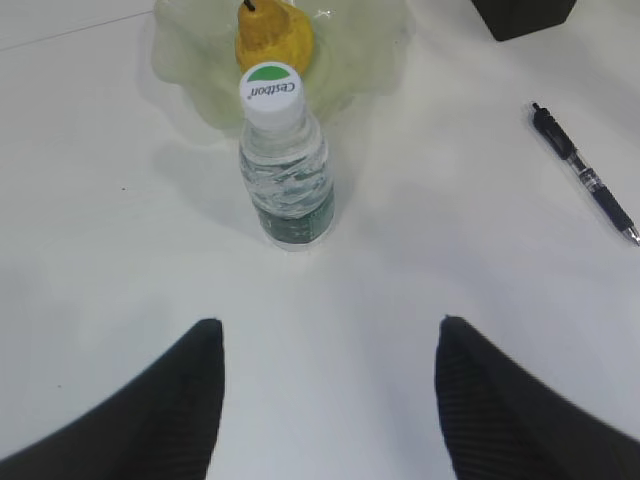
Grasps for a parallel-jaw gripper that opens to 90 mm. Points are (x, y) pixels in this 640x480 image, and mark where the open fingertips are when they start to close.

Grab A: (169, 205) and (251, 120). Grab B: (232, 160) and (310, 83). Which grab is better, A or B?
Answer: B

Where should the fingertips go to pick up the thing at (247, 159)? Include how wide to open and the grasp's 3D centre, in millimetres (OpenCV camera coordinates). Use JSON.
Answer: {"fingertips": [[226, 145], [333, 124]], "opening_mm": 59, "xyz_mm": [-22, -48, 266]}

